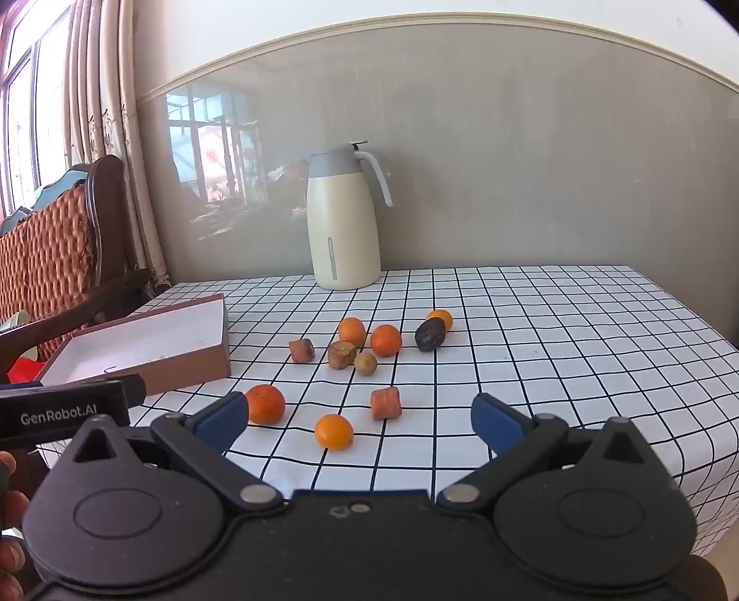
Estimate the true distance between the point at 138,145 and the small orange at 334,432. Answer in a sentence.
The Euclidean distance from the point at 138,145 to the small orange at 334,432 measures 90.9 cm.
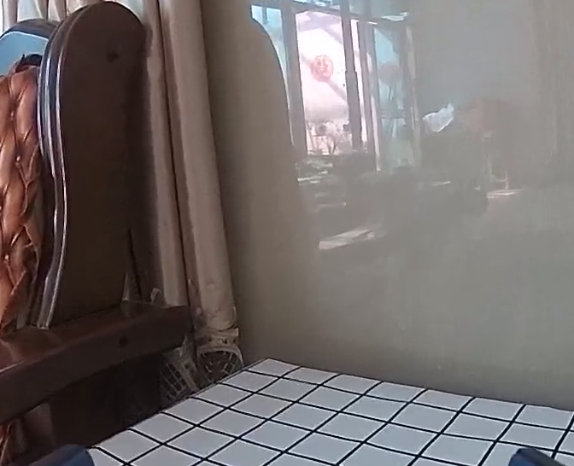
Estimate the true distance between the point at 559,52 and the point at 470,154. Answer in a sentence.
The Euclidean distance from the point at 559,52 to the point at 470,154 measures 12.0 cm.
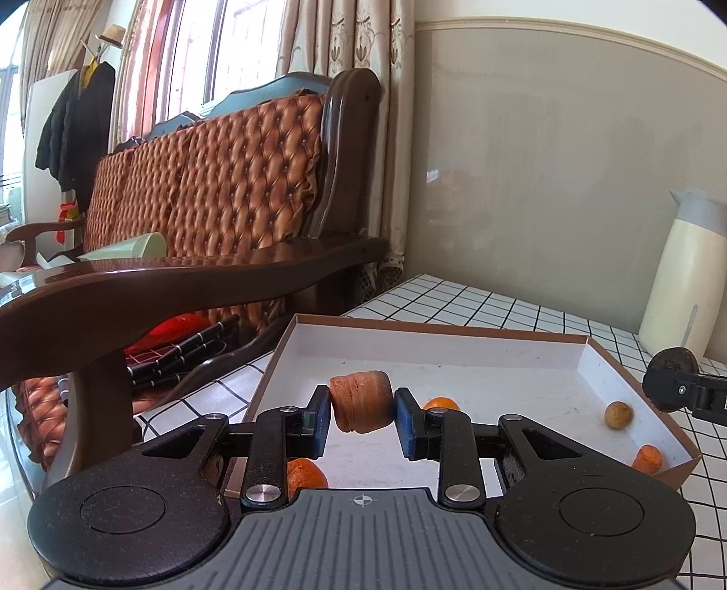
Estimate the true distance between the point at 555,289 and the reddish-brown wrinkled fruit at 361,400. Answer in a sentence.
The Euclidean distance from the point at 555,289 to the reddish-brown wrinkled fruit at 361,400 measures 55.6 cm.
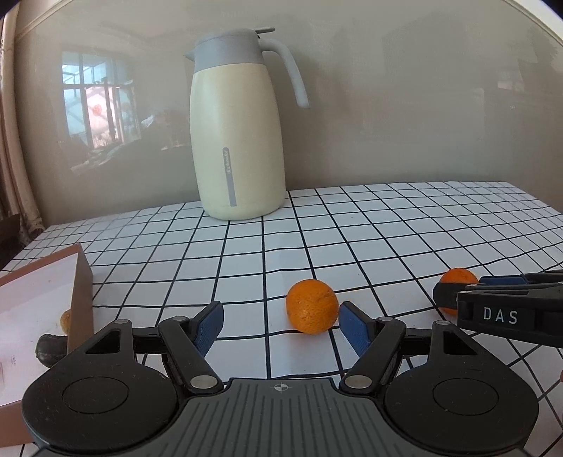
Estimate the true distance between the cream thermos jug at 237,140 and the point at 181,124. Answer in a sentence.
The Euclidean distance from the cream thermos jug at 237,140 to the point at 181,124 measures 18.6 cm.
